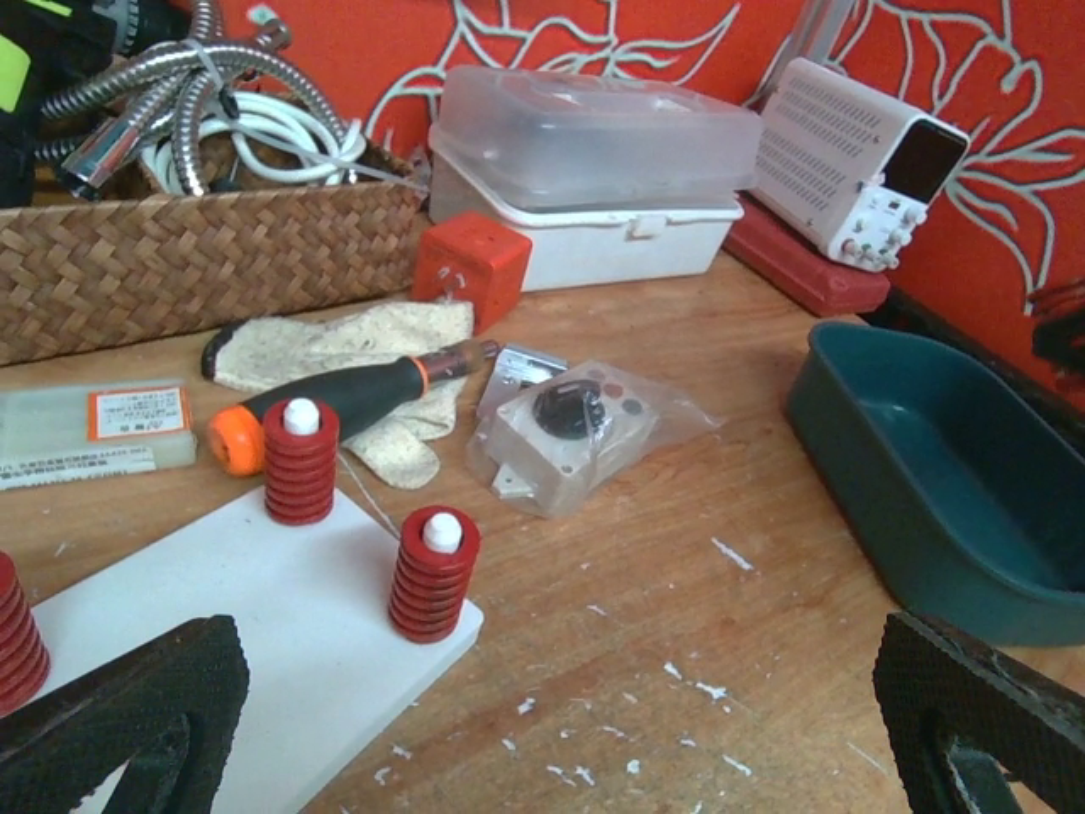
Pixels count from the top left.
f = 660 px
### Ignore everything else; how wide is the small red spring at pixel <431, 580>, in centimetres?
Around 2.8 centimetres across.

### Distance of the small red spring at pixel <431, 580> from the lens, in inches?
Roughly 9.5 inches from the viewpoint.

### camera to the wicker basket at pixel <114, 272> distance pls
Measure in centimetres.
Its depth is about 33.4 centimetres.

